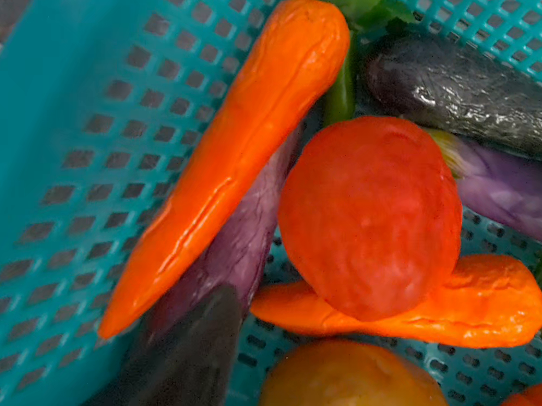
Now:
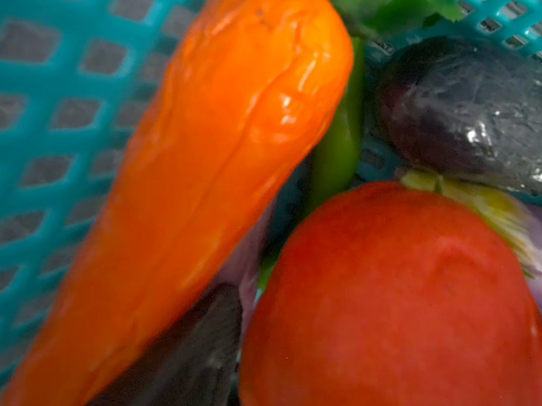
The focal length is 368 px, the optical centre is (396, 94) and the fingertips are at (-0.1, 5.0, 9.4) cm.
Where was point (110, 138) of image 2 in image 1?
[227, 74]
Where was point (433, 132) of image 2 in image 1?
[393, 82]
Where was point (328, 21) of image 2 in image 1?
[339, 20]
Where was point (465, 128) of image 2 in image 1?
[411, 79]
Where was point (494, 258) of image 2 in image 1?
[421, 139]
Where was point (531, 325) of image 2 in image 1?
[440, 174]
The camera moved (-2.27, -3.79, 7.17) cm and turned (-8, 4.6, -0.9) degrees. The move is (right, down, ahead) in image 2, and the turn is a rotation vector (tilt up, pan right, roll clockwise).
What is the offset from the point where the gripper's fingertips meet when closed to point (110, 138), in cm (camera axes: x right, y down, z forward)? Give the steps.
Same point in image 1: (227, 74)
Lens distortion: small
With the camera's turn undone = (227, 74) rotated by (8, -4.6, 0.9) degrees = (187, 17)
Shift in y = 17 - 138 = -121 px
Pixels from centre = 17 - 94 = -77 px
Depth = (focal length × move down - pixels from centre × move ahead) / shift = (368 × (-3.79) - (-77) × 7.17) / (-121) = (-1394.72 - (-552.09)) / (-121) = -842.63 / (-121) = 7.0 cm
Right of the camera = (x - centre x) × depth / focal length = (110 - 396) × 7.0 / 368 = -5.4 cm
Down from the camera = (y - centre y) × depth / focal length = (138 - 94) × 7.0 / 368 = 0.8 cm
Offset = (right, down, depth) - fingertips = (-5.4, 0.8, 7.0) - (-0.1, 5.0, 9.4) = (-5.3, -4.2, -2.4) cm
Between the fingers? no
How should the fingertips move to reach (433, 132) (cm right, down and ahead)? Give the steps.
Same point in image 1: (393, 82)
Lens distortion: small
With the camera's turn undone = (393, 82) rotated by (8, -4.6, 0.9) degrees = (364, 30)
Shift in y = 30 - 132 = -102 px
Pixels from centre = 30 - 94 = -64 px
Depth = (focal length × move down - pixels from centre × move ahead) / shift = (368 × (-3.79) - (-64) × 7.17) / (-102) = (-1394.72 - (-458.88)) / (-102) = -935.84 / (-102) = 9.2 cm
Right of the camera = (x - centre x) × depth / focal length = (433 - 396) × 9.2 / 368 = 0.9 cm
Down from the camera = (y - centre y) × depth / focal length = (132 - 94) × 9.2 / 368 = 0.9 cm
Offset = (right, down, depth) - fingertips = (0.9, 0.9, 9.2) - (-0.1, 5.0, 9.4) = (1.0, -4.1, -0.2) cm
Between the fingers? no
